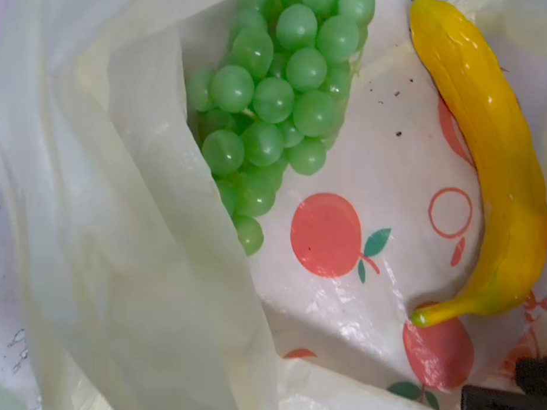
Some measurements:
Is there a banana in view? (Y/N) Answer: Y
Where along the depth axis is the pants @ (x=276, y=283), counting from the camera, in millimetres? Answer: no pants visible
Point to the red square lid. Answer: not found
